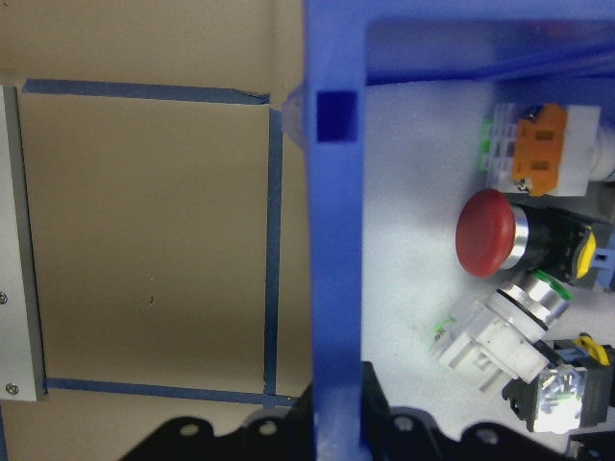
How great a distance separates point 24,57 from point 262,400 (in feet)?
1.045

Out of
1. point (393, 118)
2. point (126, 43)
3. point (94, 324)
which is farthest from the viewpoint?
point (94, 324)

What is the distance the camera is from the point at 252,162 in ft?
1.073

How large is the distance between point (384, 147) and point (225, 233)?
14.7 centimetres

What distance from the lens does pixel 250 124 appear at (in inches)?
12.63

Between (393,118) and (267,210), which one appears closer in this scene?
(393,118)

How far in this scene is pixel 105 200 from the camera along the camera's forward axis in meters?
0.338

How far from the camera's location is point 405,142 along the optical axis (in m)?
0.253

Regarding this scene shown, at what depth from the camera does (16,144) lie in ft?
1.076

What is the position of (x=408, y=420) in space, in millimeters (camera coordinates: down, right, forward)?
(50, 26, 117)

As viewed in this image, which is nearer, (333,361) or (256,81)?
(333,361)

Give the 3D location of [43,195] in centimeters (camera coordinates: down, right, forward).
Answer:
(-2.6, -20.5, 33.9)

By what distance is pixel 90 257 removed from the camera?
34.9cm

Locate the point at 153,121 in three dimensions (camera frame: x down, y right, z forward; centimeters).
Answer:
(-7.9, -11.5, 32.3)

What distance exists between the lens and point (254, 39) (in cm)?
30.8

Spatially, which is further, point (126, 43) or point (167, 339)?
point (167, 339)

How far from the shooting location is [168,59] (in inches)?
12.35

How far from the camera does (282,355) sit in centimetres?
36.1

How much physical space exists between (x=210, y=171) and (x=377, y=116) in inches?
5.46

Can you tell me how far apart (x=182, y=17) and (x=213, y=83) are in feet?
0.157

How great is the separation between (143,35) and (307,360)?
10.74 inches

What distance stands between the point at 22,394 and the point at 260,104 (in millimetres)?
312

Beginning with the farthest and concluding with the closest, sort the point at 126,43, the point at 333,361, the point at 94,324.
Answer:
1. the point at 94,324
2. the point at 126,43
3. the point at 333,361
